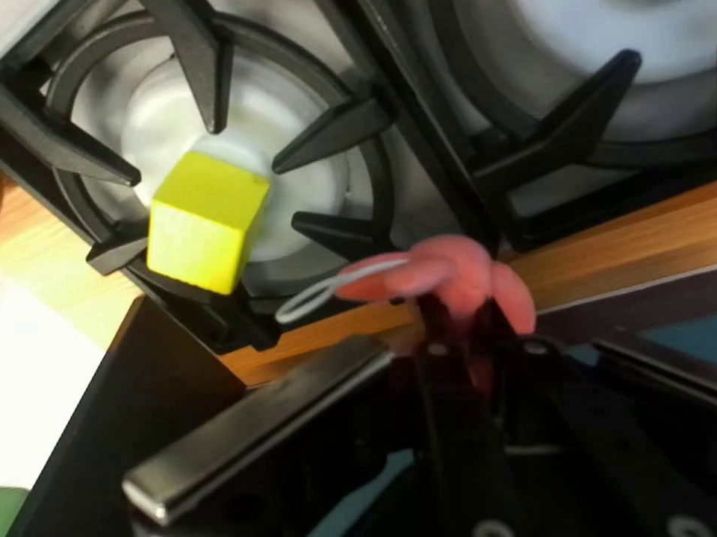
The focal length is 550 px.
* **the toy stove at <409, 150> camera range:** 16.1 centimetres.
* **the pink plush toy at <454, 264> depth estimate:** 15.4 centimetres.
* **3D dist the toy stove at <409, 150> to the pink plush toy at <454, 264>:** 3.6 centimetres.
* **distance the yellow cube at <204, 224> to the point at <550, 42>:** 10.3 centimetres.
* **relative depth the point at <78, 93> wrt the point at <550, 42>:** 4.0 centimetres.
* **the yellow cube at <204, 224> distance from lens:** 15.6 centimetres.
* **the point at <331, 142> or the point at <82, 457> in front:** The point at <331, 142>.
